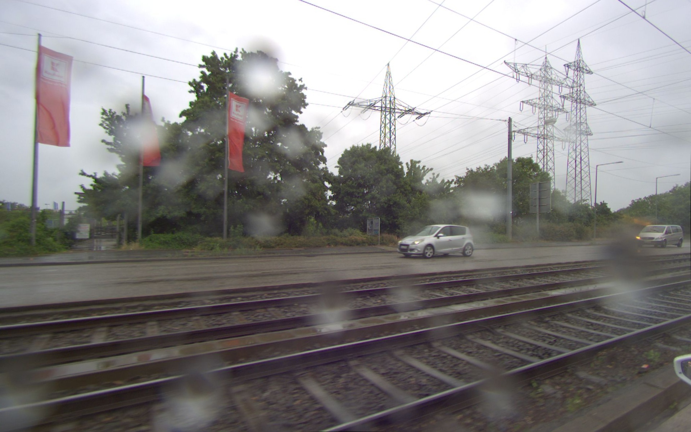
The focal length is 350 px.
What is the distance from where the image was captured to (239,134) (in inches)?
865

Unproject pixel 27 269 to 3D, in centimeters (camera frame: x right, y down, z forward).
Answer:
(-1064, 162, 1174)

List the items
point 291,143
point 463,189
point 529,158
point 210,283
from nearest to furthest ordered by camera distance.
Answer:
point 210,283 < point 291,143 < point 463,189 < point 529,158

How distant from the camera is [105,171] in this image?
2296 cm

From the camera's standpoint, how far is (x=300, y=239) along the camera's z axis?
73.3 ft

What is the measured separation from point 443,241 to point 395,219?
14.8 metres

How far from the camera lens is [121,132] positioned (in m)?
23.2

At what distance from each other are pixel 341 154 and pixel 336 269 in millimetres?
21892

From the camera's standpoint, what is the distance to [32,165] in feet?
54.1

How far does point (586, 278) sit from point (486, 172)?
38.1m

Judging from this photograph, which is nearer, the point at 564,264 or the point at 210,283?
the point at 210,283

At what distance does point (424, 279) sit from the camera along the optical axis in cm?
981

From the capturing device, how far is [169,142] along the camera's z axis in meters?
24.1

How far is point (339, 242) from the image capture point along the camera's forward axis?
24098 millimetres

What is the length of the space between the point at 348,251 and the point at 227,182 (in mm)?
10070

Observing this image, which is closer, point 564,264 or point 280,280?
point 280,280

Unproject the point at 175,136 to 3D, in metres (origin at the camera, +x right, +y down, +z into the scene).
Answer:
(-12.87, -5.90, 26.48)

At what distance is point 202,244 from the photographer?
19574mm

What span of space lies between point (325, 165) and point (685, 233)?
202 ft

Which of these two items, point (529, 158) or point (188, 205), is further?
point (529, 158)

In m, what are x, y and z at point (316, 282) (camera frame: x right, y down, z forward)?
(-0.76, 1.45, 8.46)

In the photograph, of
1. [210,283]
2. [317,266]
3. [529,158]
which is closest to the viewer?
[210,283]

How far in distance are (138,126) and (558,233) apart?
40.0 m
